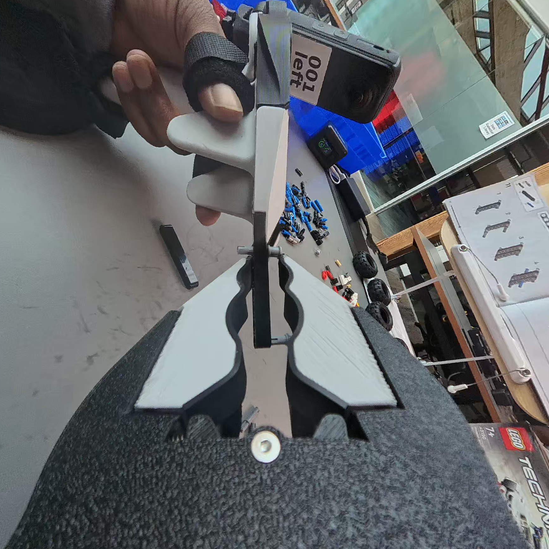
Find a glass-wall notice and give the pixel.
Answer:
(497,125)

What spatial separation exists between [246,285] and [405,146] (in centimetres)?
522.7

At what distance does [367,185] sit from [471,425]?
4.757 meters

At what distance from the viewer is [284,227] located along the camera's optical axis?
13.53 inches

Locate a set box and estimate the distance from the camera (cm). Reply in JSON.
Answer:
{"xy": [528, 471], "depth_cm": 33.5}

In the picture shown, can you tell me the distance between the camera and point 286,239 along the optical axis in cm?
34.6

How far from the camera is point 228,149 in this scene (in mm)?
125

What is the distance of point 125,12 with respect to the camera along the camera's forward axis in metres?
0.154

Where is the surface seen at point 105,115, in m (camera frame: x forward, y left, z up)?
(0.188, 0.124, 0.117)

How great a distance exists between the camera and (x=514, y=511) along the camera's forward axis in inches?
12.58

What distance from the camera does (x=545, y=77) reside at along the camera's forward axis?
3376 millimetres

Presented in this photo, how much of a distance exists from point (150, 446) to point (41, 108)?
21.0 cm

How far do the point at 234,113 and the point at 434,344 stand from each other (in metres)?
2.238

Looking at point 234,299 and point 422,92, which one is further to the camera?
point 422,92

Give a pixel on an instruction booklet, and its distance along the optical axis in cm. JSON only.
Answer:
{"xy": [502, 236], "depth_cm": 41.6}

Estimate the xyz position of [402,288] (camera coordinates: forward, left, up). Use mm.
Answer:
(3613, -1795, -207)

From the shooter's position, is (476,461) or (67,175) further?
(67,175)

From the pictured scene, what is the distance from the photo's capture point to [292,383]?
74 mm

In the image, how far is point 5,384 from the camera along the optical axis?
109 millimetres

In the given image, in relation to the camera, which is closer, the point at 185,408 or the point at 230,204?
the point at 185,408
